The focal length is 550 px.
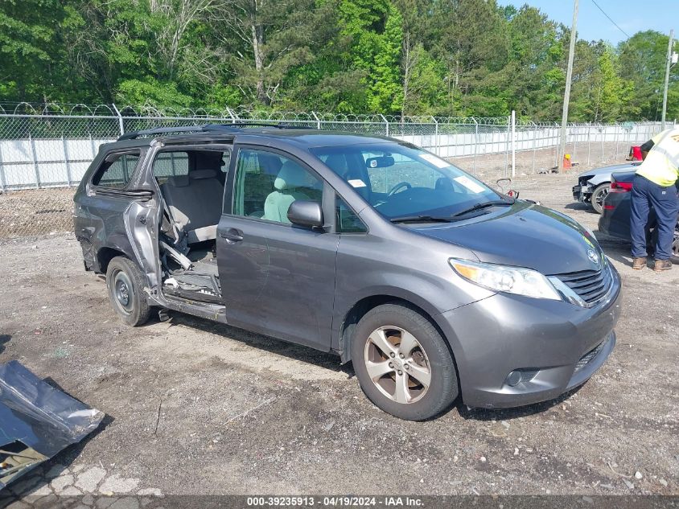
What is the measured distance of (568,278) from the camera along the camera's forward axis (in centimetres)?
342

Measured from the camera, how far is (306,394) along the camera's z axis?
4043mm

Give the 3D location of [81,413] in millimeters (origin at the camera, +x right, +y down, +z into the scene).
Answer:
(-1703, 1052, 3655)

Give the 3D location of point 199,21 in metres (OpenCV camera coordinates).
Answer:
(-8.26, -13.81, 32.74)

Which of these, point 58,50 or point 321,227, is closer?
point 321,227

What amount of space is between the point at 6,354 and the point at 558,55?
71216 millimetres

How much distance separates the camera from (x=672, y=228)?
6870mm

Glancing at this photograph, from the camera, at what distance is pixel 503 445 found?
3.33 m

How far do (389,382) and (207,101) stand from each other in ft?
100.0

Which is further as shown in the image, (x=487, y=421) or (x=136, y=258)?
(x=136, y=258)

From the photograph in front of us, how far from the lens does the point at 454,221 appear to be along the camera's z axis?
3794 millimetres

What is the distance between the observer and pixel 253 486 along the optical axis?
3041 mm

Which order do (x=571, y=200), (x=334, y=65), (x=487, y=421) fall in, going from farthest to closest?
(x=334, y=65) → (x=571, y=200) → (x=487, y=421)

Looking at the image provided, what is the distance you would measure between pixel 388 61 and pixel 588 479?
44.8m

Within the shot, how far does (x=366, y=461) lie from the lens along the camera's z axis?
10.6 ft

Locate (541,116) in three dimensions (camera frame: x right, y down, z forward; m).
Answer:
(22.46, -15.33, 61.70)

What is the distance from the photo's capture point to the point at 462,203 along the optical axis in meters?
4.20

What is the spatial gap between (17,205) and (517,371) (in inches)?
570

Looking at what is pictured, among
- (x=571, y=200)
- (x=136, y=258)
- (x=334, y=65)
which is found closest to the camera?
(x=136, y=258)

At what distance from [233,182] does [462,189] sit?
1.84 meters

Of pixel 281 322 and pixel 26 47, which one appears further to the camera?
pixel 26 47

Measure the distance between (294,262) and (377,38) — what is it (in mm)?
44028

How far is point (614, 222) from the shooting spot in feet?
25.1
